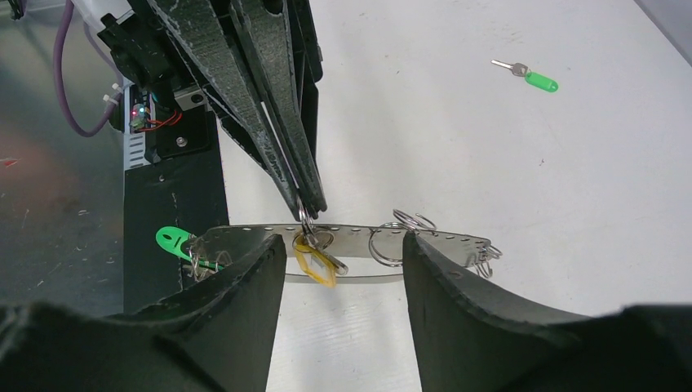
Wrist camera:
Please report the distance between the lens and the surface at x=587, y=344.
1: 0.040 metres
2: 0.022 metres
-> 1
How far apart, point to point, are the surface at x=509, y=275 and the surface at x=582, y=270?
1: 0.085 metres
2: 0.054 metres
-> 1
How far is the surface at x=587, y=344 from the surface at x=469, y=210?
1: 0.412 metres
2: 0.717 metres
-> 1
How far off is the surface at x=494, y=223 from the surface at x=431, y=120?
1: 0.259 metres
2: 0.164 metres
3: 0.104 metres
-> 2
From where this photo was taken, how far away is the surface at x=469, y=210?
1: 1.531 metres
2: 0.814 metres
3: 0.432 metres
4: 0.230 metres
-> 3
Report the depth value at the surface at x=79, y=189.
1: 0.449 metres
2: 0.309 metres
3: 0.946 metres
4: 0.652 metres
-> 1
